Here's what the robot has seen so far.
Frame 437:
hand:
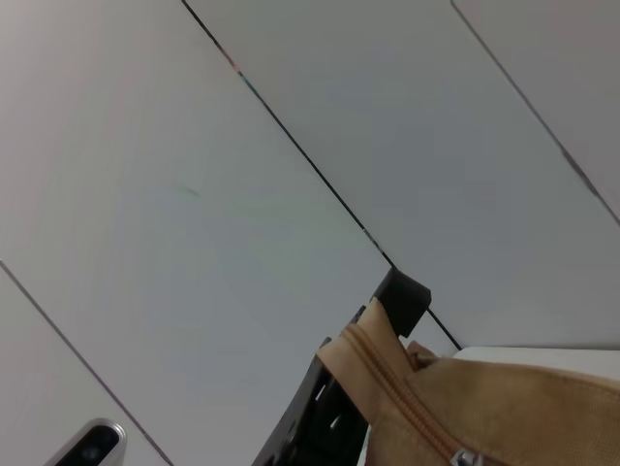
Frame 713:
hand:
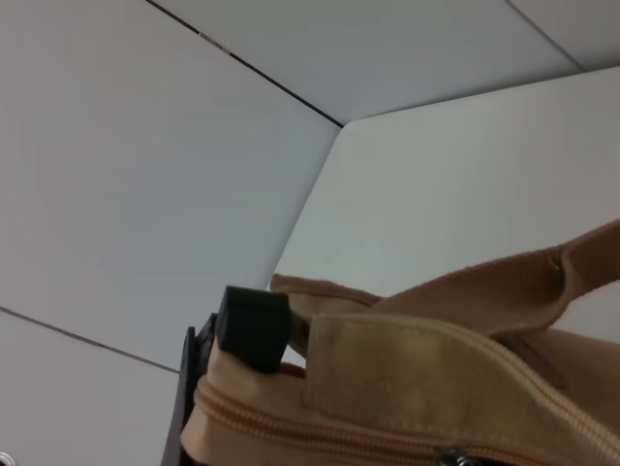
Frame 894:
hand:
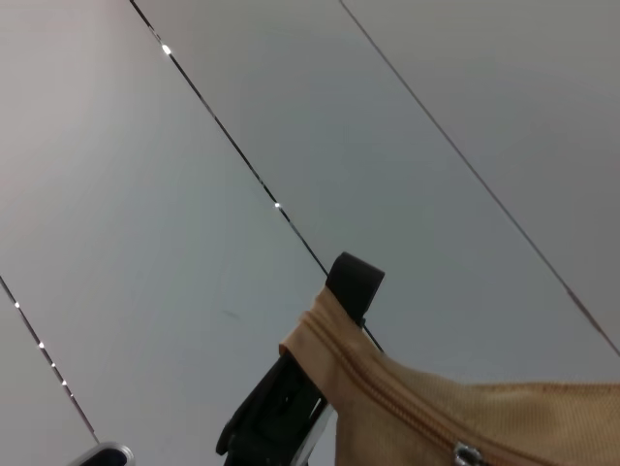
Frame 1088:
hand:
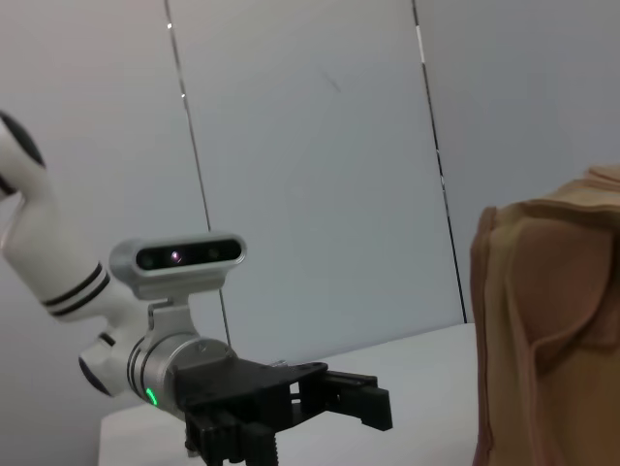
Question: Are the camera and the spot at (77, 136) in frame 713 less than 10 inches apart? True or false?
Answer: False.

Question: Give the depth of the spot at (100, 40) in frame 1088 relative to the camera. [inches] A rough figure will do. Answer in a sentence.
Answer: I'd estimate 32 inches.

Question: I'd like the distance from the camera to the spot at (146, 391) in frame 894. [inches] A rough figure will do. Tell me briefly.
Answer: Maybe 32 inches.

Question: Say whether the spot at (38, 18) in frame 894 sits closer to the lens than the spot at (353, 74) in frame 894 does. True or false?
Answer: False.

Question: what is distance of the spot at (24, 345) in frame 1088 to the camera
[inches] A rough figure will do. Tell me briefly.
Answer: 31 inches, roughly.

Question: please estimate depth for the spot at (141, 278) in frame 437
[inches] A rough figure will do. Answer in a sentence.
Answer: I'd say 30 inches.

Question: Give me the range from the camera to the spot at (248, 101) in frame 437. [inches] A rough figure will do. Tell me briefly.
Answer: About 33 inches from the camera.

